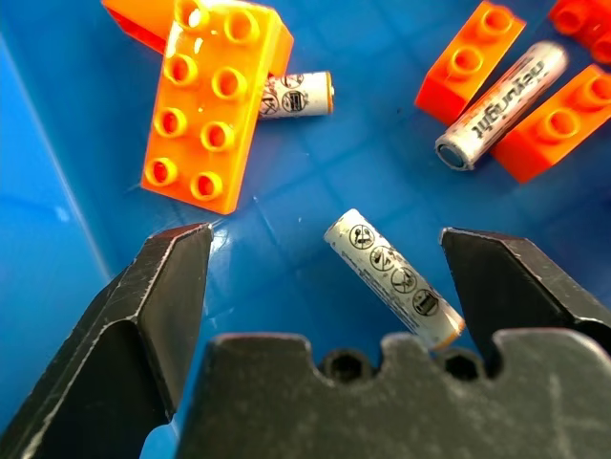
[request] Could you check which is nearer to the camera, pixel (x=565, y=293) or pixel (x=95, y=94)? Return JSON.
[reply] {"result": "pixel (x=565, y=293)"}
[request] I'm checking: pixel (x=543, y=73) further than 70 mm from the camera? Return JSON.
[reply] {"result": true}
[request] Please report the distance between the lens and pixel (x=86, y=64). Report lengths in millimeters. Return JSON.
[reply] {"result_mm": 143}
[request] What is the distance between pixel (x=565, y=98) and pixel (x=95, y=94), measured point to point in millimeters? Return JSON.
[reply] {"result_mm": 159}
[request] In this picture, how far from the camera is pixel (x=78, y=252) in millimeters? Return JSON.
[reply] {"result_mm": 122}
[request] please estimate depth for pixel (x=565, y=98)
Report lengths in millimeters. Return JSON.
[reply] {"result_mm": 110}
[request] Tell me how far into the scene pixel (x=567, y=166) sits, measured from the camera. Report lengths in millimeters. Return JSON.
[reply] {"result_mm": 125}
